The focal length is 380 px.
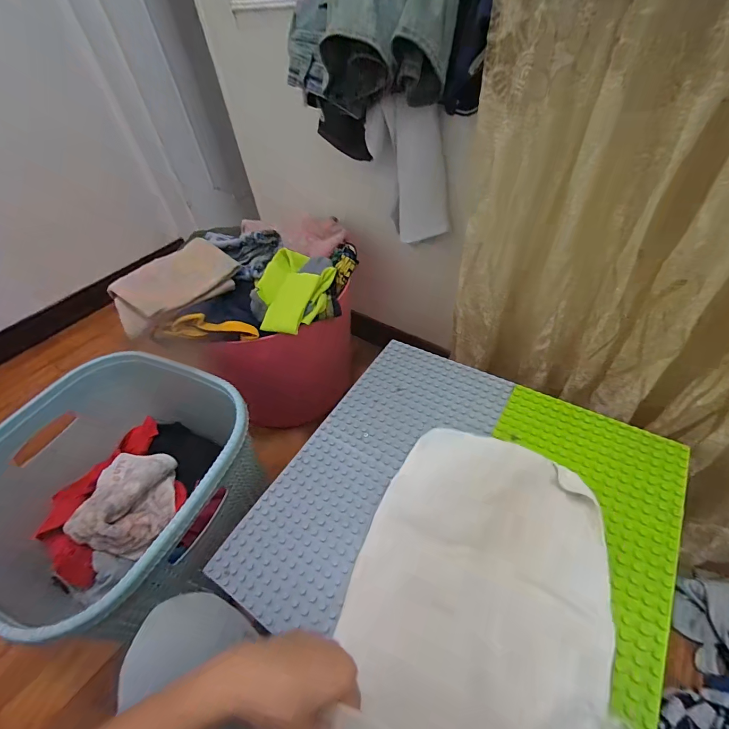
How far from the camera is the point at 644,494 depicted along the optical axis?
510 millimetres

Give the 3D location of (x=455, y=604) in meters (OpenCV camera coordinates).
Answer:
(0.106, 0.282, 0.441)

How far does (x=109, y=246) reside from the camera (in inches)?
56.19

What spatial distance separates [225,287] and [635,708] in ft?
2.79

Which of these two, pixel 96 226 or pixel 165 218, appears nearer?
pixel 96 226

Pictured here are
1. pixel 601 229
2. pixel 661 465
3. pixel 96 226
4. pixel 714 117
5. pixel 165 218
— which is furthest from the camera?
pixel 165 218

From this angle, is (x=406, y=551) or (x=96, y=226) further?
(x=96, y=226)

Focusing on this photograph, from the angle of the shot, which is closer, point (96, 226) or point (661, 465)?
point (661, 465)

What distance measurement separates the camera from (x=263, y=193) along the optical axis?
1102 millimetres

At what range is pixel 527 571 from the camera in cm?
45.4

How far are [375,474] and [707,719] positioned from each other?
0.61 metres

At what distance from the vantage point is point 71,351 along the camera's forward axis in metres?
1.46

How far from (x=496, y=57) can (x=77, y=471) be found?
1.00 m

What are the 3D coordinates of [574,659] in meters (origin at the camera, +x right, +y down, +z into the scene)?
(0.222, 0.312, 0.397)

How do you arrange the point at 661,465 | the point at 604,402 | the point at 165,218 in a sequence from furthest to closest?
the point at 165,218, the point at 604,402, the point at 661,465

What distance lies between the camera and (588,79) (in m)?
0.49

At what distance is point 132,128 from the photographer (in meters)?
1.46

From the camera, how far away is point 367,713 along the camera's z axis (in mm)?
386

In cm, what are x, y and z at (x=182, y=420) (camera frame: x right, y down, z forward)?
(-43.4, 13.2, 89.5)

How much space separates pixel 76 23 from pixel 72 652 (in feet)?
5.45

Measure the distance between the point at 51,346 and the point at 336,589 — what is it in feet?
4.83

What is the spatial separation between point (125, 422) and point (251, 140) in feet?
2.60

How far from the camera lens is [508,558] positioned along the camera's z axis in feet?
1.52
